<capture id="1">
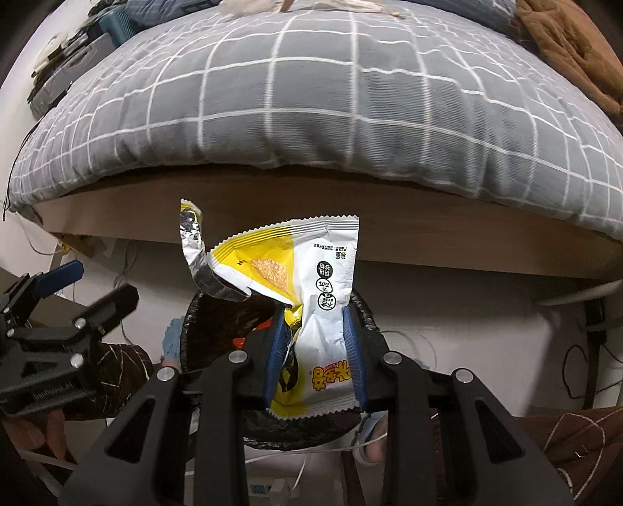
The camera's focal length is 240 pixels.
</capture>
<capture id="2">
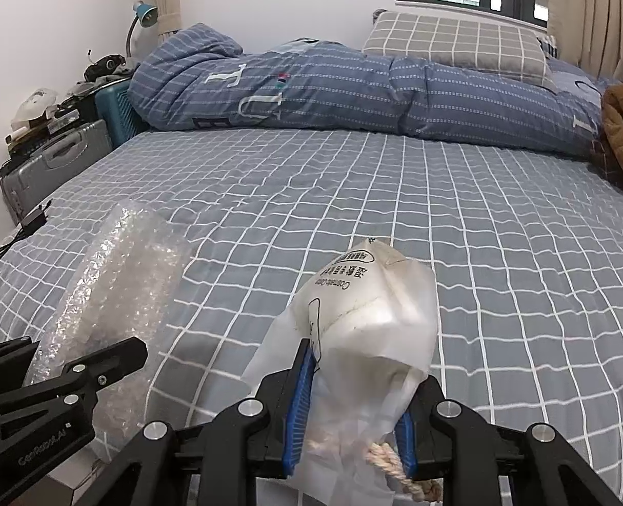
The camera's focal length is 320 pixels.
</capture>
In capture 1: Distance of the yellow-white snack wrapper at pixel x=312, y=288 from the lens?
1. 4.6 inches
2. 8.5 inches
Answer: 1. 4.6 inches
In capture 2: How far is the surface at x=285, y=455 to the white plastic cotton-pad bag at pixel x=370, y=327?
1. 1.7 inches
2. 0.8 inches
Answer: 1. 1.7 inches
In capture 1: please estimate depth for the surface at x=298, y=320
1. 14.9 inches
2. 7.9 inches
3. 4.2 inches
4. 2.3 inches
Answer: 3. 4.2 inches
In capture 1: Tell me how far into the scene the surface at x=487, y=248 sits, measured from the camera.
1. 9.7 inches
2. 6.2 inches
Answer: 1. 9.7 inches
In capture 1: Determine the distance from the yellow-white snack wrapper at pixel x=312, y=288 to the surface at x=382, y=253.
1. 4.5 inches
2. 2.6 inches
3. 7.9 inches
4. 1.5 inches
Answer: 3. 7.9 inches
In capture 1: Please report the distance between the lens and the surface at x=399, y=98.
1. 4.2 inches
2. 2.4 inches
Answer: 1. 4.2 inches
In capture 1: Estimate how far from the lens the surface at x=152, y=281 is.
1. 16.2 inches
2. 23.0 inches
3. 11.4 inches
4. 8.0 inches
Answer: 2. 23.0 inches
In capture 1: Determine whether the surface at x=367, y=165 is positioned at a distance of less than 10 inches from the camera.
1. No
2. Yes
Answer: 2. Yes
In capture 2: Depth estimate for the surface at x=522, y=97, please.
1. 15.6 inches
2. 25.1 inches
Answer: 2. 25.1 inches
